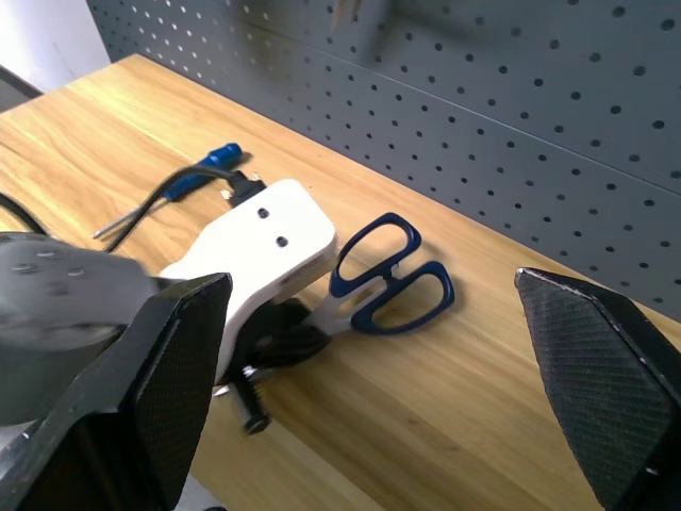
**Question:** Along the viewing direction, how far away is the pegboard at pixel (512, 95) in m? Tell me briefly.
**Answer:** Maybe 0.301 m.

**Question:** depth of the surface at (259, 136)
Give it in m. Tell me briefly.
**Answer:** That's 0.465 m.

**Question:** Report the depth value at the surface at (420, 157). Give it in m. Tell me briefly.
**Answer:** Somewhere near 0.393 m.

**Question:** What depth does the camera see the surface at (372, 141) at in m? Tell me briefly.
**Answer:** I'd estimate 0.415 m.

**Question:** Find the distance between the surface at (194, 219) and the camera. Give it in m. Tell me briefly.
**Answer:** Looks like 0.386 m.

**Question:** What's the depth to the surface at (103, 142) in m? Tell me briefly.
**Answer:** Looks like 0.456 m.

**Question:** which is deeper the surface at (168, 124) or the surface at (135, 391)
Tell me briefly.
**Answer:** The surface at (168, 124), it's more distant.

